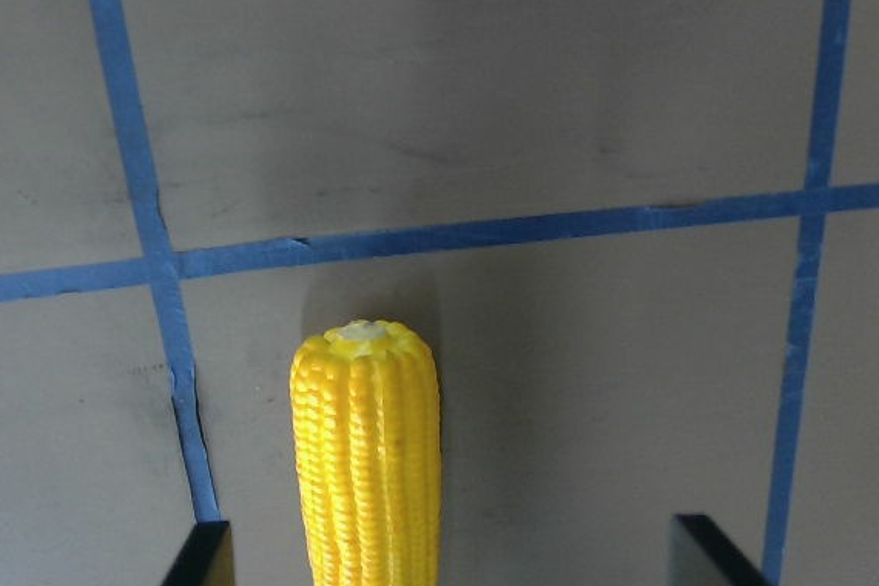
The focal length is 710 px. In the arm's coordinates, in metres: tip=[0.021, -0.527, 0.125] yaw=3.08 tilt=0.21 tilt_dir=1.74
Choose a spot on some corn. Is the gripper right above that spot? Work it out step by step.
Corn: pixel (363, 377)
Spot straight below the gripper: (417, 391)
Offset right in the image ≈ -0.016 m
Offset up in the image ≈ 0.007 m
Image right, in the arm's axes = (cos(yaw), sin(yaw)) = (cos(3.08), sin(3.08)) = (-0.998, 0.062)
Image up, in the arm's axes = (-sin(yaw), cos(yaw)) = (-0.062, -0.998)
Move = offset right × image right + offset up × image up = -0.016 × (-0.998, 0.062) + 0.007 × (-0.062, -0.998) = (0.016, -0.008) m
Goal = tip + move = (0.021, -0.527) + (0.016, -0.008) = (0.037, -0.535) m
Length of the move = √(0.016² + (-0.008)²) = 0.018 m
Lined up (within 0.02 m)? 0.018 < 0.02, so yes
